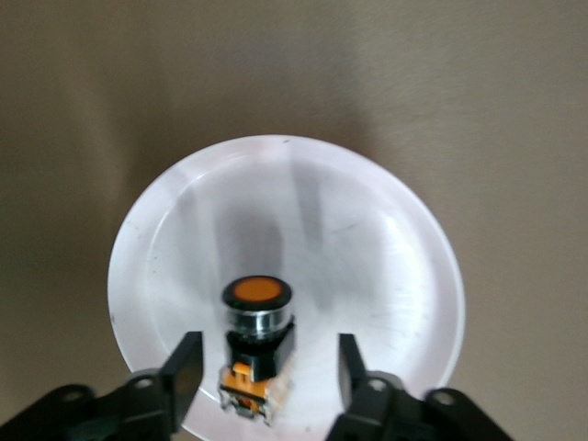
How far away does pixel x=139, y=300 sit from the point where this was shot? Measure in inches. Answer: 8.0 inches
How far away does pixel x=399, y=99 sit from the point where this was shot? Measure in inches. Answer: 6.8 inches
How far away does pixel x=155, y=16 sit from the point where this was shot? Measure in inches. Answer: 6.9 inches
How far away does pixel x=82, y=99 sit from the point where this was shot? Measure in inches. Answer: 7.4 inches
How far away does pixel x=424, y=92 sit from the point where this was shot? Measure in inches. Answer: 6.7 inches
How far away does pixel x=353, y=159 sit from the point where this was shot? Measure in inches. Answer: 6.5 inches
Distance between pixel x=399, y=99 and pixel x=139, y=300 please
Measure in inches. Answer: 7.0 inches
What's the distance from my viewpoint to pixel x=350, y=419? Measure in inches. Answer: 3.6 inches
